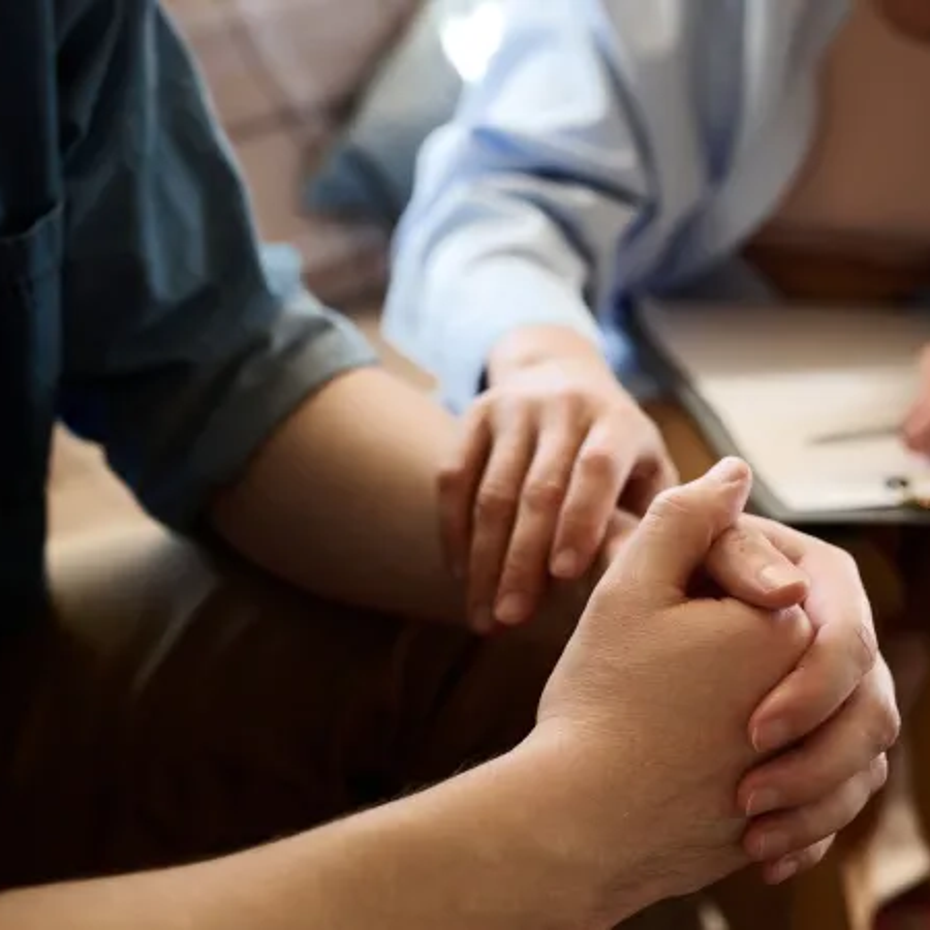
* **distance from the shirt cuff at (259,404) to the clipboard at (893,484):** 313mm.
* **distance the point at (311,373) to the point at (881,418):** 300mm.
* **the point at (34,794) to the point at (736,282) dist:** 537mm.
